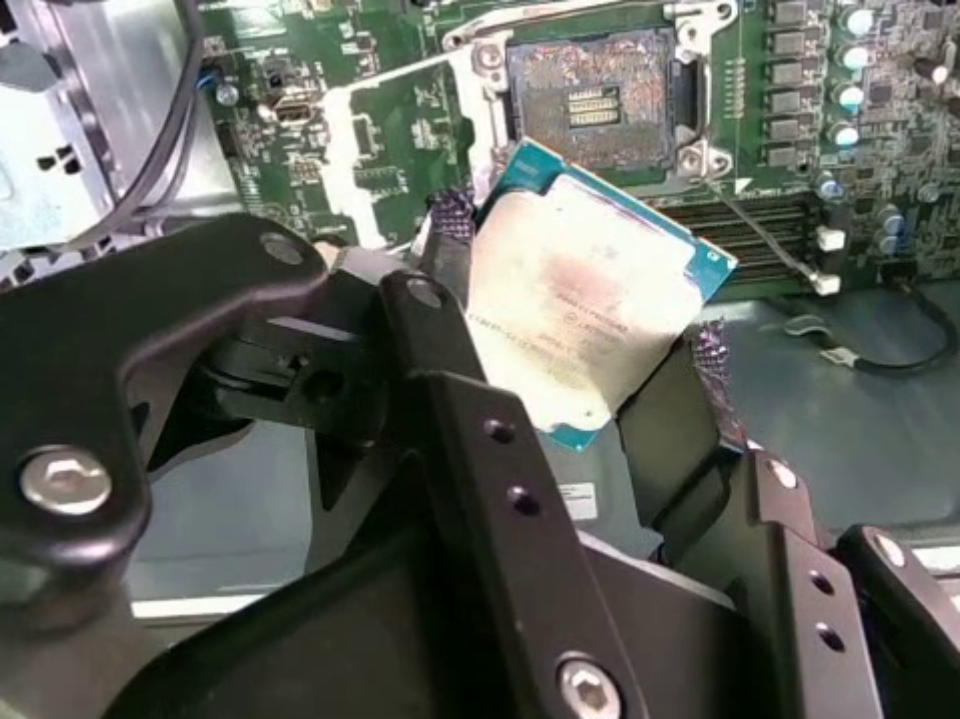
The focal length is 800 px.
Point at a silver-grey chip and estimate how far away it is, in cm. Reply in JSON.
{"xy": [588, 315], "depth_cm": 14.7}
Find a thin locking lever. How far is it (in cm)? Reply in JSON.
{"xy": [792, 259], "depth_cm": 32.2}
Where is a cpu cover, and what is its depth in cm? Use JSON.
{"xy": [341, 165], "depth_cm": 25.8}
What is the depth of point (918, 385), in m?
0.286
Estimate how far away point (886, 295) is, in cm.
33.0
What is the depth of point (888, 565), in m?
0.107
